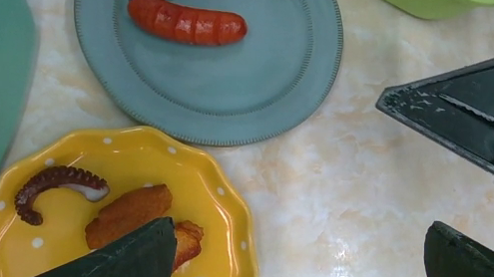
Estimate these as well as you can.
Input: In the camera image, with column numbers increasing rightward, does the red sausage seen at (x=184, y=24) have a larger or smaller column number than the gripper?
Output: smaller
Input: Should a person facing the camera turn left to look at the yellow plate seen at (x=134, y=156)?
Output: no
